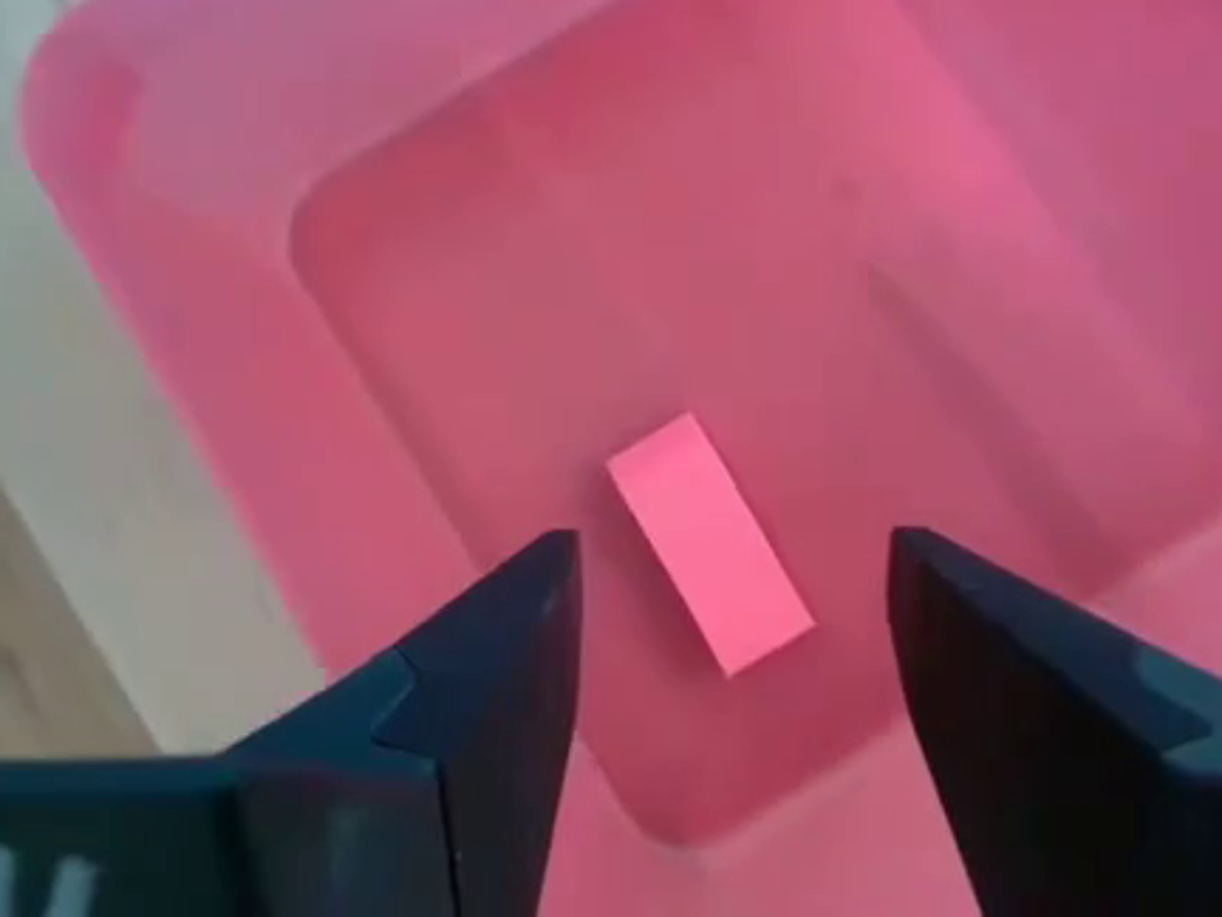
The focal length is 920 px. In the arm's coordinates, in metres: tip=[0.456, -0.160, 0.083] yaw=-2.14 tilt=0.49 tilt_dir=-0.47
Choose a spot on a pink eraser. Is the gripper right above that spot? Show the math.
Pink eraser: at (671, 474)
Spot straight below the gripper: (734, 548)
Error right in the image ≈ -0.013 m
Error up in the image ≈ 0.014 m
Image right, in the arm's axes = (cos(yaw), sin(yaw)) = (cos(-2.14), sin(-2.14)) = (-0.539, -0.842)
Image up, in the arm's axes = (-sin(yaw), cos(yaw)) = (0.842, -0.539)
Move = error right · image right + error up · image up = -0.013 · (-0.539, -0.842) + 0.014 · (0.842, -0.539) = (0.019, 0.003) m
Target = tip + move = (0.456, -0.160) + (0.019, 0.003) = (0.475, -0.157) m
Distance to move = √(0.019² + 0.003²) = 0.019 m
Lined up (within 0.02 m)? 0.019 < 0.02, so yes
